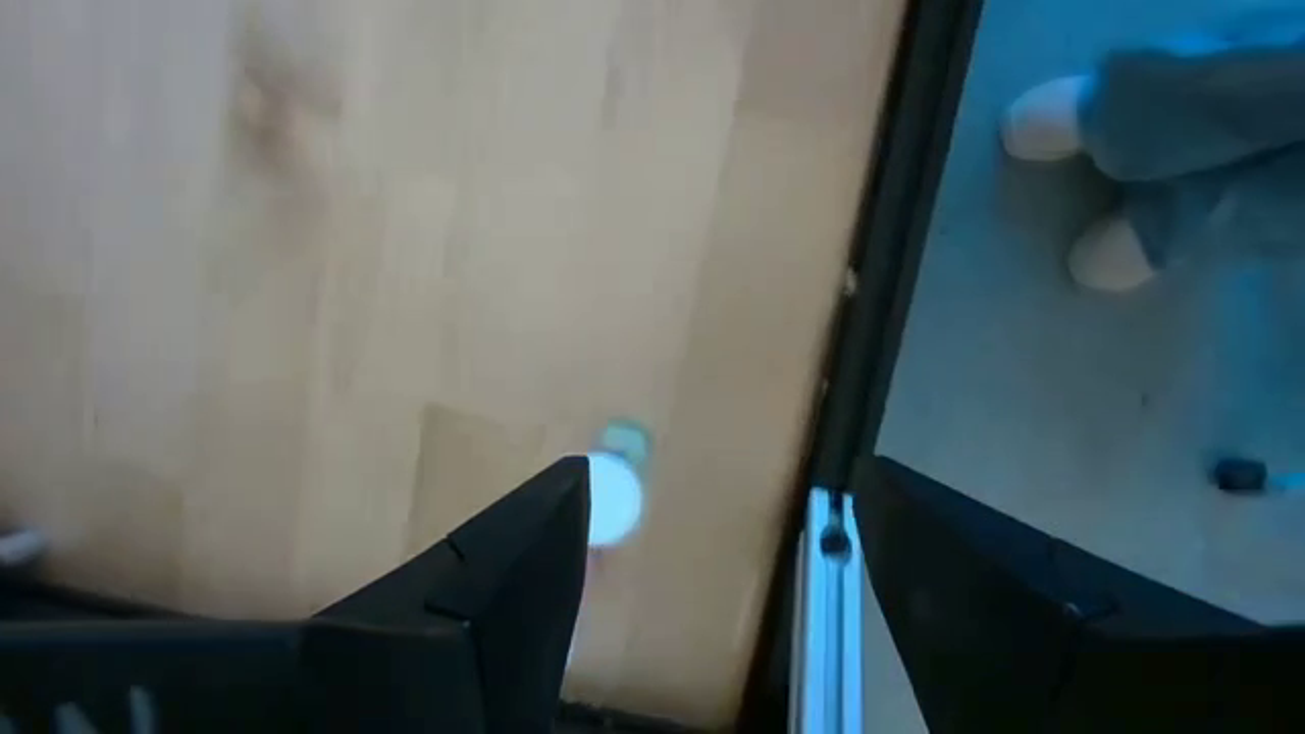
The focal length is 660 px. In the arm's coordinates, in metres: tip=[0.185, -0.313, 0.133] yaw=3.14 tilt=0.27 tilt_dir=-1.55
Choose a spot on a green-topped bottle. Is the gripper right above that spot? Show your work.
Green-topped bottle: at (612, 490)
Going straight down, the gripper lands at: (690, 392)
Gap right in the image: about -0.025 m
Gap up in the image: about -0.023 m
Image right, in the arm's axes = (cos(yaw), sin(yaw)) = (cos(3.14), sin(3.14)) = (-1.000, 0.002)
Image up, in the arm's axes = (-sin(yaw), cos(yaw)) = (-0.002, -1.000)
Move = gap right * image right + gap up * image up = -0.025 * (-1.000, 0.002) + (-0.023) * (-0.002, -1.000) = (0.025, 0.023) m
Goal = tip + move = (0.185, -0.313) + (0.025, 0.023) = (0.210, -0.290) m
Length of the move = sqrt(0.025^2 + 0.023^2) = 0.034 m
Lined up (within 0.02 m)? 0.034 >= 0.02, so no
